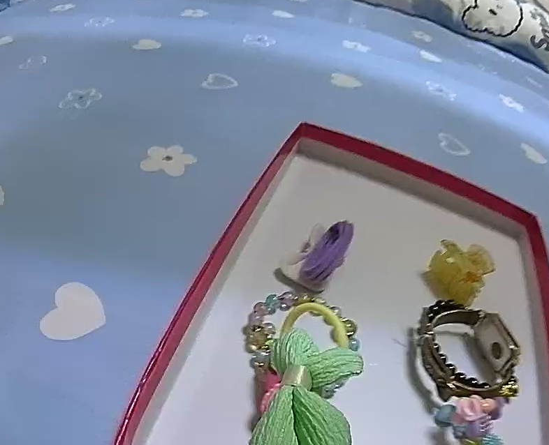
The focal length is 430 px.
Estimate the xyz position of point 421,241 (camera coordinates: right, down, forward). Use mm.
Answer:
(104, 11, 296)

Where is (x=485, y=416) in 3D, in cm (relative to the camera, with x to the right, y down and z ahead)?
(10.7, 9.3, 18.1)

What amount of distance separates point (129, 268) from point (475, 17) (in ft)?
3.11

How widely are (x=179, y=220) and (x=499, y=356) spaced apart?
0.703 ft

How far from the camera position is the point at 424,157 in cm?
38.6

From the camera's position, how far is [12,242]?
24.3cm

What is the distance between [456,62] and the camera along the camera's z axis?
0.66m

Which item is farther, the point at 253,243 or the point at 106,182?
the point at 106,182

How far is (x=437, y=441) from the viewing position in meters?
0.18

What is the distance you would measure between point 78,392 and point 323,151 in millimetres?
253

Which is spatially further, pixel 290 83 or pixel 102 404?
pixel 290 83

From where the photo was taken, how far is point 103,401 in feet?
0.57

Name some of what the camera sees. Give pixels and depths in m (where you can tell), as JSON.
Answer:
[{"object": "blue bedsheet", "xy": [17, 261], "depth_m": 0.232}, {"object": "green bow hair tie", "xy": [300, 436]}]

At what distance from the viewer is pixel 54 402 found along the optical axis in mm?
169

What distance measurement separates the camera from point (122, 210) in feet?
0.91

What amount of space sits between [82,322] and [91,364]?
27 mm

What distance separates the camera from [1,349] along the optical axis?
0.607 feet

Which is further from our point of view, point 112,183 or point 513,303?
point 112,183
